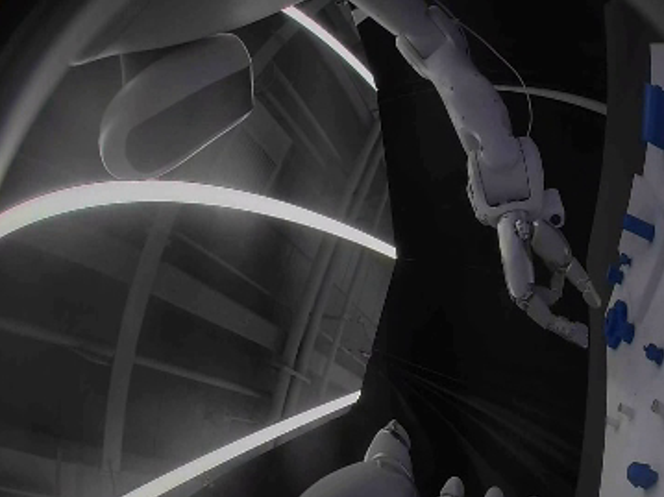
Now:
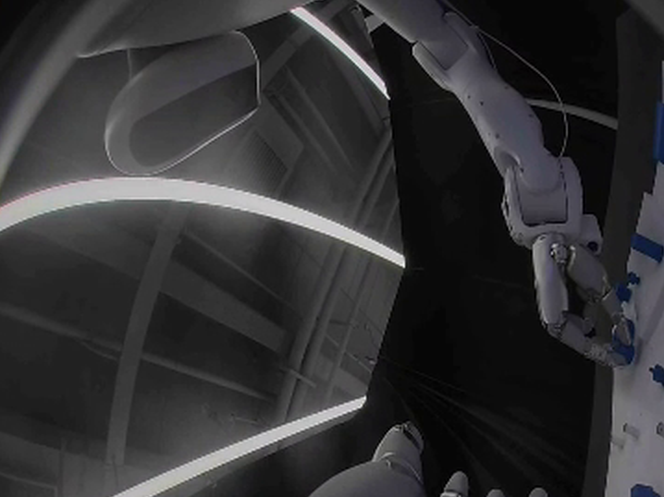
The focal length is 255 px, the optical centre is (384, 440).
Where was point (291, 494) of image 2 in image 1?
[288, 490]
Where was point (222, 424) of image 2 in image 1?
[218, 424]
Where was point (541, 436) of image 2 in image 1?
[536, 423]
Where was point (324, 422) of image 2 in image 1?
[319, 417]
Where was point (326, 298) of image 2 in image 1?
[318, 293]
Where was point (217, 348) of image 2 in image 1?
[210, 348]
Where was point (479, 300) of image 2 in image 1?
[472, 289]
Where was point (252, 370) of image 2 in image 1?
[246, 368]
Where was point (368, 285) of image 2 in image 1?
[361, 278]
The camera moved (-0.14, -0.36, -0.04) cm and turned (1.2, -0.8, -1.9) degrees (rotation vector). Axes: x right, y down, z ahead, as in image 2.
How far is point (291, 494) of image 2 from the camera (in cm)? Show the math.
Match in image 1: (288, 490)
Lens distortion: too large to triangulate
Estimated depth ≈ 94.7 cm
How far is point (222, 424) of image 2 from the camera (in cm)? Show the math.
Match in image 1: (218, 424)
Lens distortion: too large to triangulate
Estimated depth ≈ 213.8 cm
